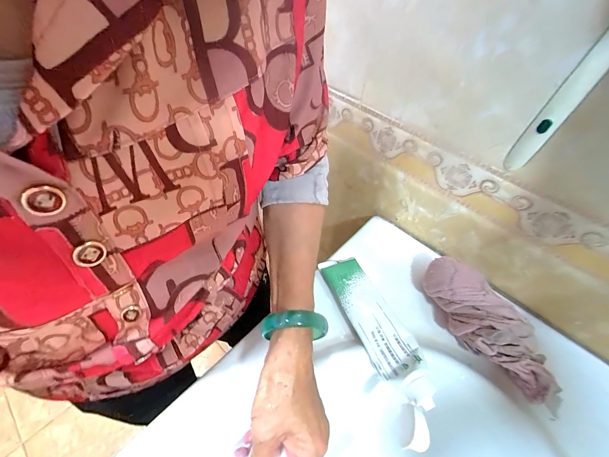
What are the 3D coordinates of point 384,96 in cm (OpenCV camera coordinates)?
(9.6, -15.7, 31.6)

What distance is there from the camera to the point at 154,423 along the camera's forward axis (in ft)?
0.89

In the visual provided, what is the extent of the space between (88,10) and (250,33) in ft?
0.23

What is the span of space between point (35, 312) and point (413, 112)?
353 mm

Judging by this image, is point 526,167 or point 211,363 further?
point 211,363

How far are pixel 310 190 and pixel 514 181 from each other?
21.2cm

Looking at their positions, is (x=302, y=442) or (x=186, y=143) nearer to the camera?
(x=186, y=143)

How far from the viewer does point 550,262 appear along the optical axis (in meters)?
0.29

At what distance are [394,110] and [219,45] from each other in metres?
0.25

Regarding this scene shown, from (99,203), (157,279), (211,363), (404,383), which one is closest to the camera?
(99,203)

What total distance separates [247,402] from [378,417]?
15.7 centimetres

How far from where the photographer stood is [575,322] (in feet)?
1.01

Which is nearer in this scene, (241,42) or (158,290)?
(241,42)

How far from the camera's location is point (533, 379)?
0.26m

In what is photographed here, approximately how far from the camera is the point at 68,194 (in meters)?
0.11

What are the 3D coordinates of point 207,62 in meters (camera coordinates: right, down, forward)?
(-0.047, -0.079, 0.127)

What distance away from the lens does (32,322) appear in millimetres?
127

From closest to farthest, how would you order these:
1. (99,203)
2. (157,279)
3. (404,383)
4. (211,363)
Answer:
(99,203)
(157,279)
(404,383)
(211,363)

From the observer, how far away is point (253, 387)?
292 millimetres

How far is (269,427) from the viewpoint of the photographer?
20.2 cm

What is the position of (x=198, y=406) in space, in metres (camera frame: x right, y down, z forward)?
(-0.114, 0.191, 0.285)

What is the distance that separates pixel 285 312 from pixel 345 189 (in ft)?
0.92

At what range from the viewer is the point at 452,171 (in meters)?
0.31
